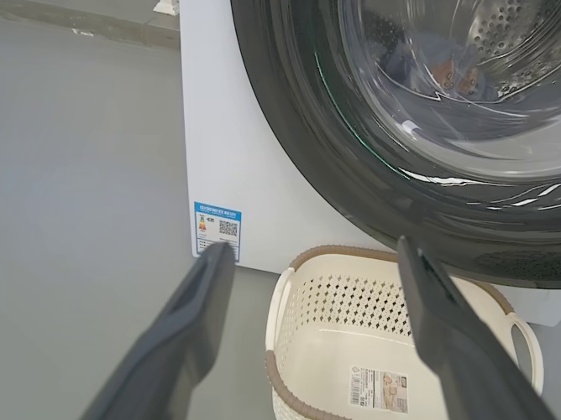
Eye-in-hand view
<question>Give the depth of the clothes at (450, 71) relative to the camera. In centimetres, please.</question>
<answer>Roughly 40.4 centimetres from the viewpoint.</answer>
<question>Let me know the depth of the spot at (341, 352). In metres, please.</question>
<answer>Close to 0.566 metres.</answer>
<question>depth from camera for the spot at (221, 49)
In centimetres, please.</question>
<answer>It's roughly 41.6 centimetres from the lens.</answer>
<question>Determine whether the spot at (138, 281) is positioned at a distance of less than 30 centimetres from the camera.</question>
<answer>No</answer>
